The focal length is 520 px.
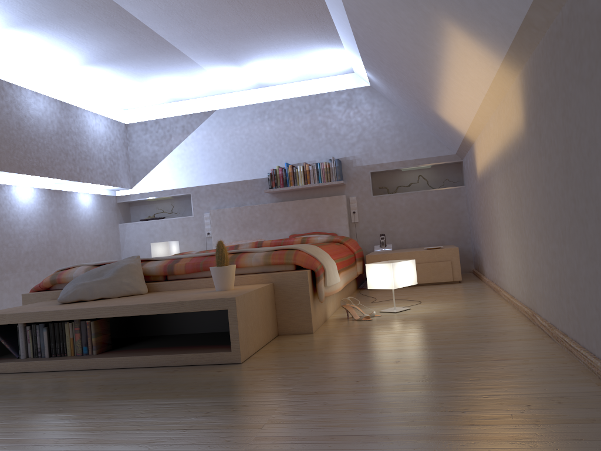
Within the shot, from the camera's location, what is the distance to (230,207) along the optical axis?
247 inches

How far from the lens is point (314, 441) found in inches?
54.8

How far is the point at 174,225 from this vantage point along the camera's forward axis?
6447 millimetres

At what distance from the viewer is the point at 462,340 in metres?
2.43

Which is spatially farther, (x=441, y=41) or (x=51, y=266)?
(x=51, y=266)

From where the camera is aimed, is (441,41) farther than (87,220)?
No

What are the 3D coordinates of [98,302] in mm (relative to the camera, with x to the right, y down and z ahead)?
(-1105, 419, 2844)

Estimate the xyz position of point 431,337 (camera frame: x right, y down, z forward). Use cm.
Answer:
(64, 55, 255)

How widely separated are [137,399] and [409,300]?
8.12 feet

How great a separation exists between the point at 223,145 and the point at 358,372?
4674mm

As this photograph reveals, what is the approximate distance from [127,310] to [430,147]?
13.7 feet

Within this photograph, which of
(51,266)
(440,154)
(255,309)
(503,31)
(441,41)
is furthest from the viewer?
(440,154)

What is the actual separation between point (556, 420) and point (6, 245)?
189 inches

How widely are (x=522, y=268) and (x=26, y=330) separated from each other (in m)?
2.71

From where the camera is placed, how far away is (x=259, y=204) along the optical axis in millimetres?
6205

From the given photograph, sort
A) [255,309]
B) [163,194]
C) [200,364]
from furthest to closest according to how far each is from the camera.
[163,194]
[255,309]
[200,364]

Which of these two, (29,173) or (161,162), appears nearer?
(29,173)

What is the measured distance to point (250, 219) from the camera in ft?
20.1

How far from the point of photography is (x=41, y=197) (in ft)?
17.4

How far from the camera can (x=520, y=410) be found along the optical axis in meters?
1.47

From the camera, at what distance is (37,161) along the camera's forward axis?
4.97 m

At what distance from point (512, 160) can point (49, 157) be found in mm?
4300

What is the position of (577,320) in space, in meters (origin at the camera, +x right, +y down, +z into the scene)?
(1.04, 0.36, 1.96)
